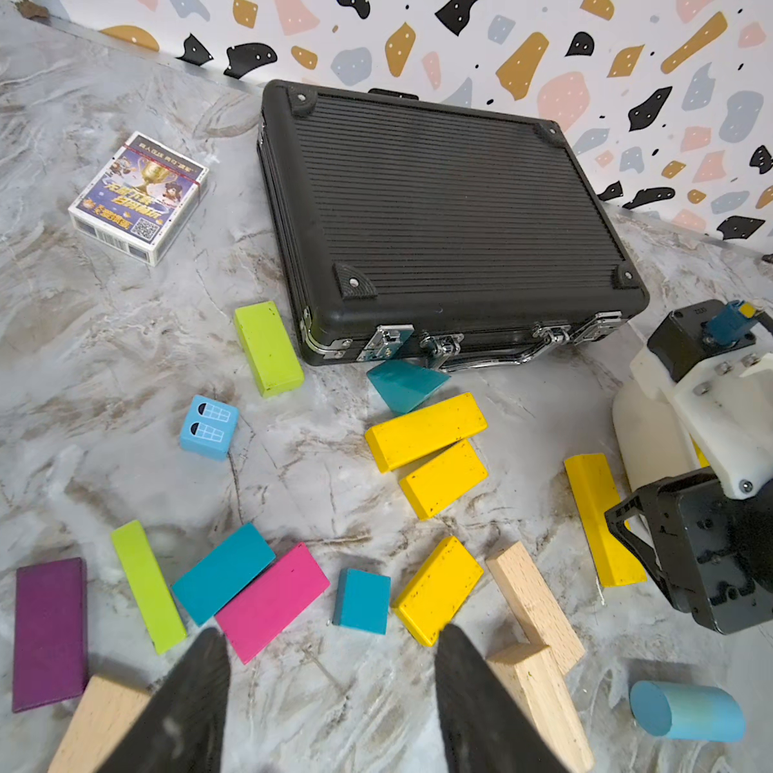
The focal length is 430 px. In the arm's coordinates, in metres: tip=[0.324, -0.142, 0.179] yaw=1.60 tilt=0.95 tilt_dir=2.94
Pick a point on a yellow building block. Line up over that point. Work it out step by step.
Yellow building block: pixel (450, 572)
Where the gripper would land: (244, 634)
Error right in the picture ≈ 0.125 m
Error up in the picture ≈ 0.030 m
Picture right, in the arm's axes = (cos(yaw), sin(yaw)) = (cos(1.60), sin(1.60)) = (-0.029, 1.000)
Picture up, in the arm's axes = (-sin(yaw), cos(yaw)) = (-1.000, -0.029)
Move = error right × picture right + error up × picture up = 0.125 × (-0.029, 1.000) + 0.030 × (-1.000, -0.029) = (-0.034, 0.124) m
Goal = tip + move = (0.324, -0.142) + (-0.034, 0.124) = (0.290, -0.018) m
Length of the move = √((-0.034)² + 0.124²) = 0.129 m
Already lined up (within 0.02 m)? 0.129 ≥ 0.02, so no
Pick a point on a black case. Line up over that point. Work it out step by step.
Black case: pixel (454, 250)
Where the gripper would land: (244, 634)
Error right in the picture ≈ 0.125 m
Error up in the picture ≈ 0.231 m
Picture right, in the arm's axes = (cos(yaw), sin(yaw)) = (cos(1.60), sin(1.60)) = (-0.029, 1.000)
Picture up, in the arm's axes = (-sin(yaw), cos(yaw)) = (-1.000, -0.029)
Move = error right × picture right + error up × picture up = 0.125 × (-0.029, 1.000) + 0.231 × (-1.000, -0.029) = (-0.235, 0.118) m
Goal = tip + move = (0.324, -0.142) + (-0.235, 0.118) = (0.089, -0.024) m
Length of the move = √((-0.235)² + 0.118²) = 0.263 m
Already lined up (within 0.02 m)? 0.263 ≥ 0.02, so no
